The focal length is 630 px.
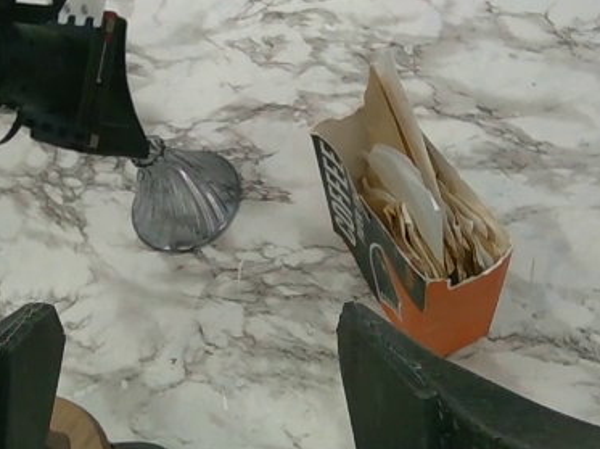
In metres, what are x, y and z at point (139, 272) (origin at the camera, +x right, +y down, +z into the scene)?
(-0.146, 0.044, 0.559)

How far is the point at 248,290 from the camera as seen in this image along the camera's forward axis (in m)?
0.53

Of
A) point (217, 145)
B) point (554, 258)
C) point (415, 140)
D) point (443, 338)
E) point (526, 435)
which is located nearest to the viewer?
point (526, 435)

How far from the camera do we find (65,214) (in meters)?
0.61

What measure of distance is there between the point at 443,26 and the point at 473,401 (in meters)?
0.57

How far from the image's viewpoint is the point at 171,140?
62.5cm

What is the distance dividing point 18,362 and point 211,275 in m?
0.43

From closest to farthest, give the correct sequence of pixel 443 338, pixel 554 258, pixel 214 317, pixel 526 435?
pixel 526 435, pixel 443 338, pixel 554 258, pixel 214 317

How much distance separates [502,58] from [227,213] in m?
0.28

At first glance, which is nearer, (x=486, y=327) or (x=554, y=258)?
(x=486, y=327)

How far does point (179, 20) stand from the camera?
70.9 cm

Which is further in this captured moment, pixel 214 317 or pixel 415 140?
pixel 214 317

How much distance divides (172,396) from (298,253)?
0.15m

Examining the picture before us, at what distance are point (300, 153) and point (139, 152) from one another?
15.1 cm

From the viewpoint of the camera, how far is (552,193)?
0.51 metres

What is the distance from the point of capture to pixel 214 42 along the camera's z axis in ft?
2.23

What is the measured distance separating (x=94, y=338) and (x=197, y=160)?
0.19 meters

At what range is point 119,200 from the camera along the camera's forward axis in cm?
60.5

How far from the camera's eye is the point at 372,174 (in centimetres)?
44.2

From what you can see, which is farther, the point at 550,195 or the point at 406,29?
the point at 406,29

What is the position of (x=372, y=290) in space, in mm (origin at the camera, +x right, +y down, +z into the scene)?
(54, 51, 495)

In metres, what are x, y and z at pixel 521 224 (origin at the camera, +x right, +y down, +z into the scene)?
(0.166, 0.000, 0.500)

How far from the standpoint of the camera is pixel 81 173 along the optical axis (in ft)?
2.08
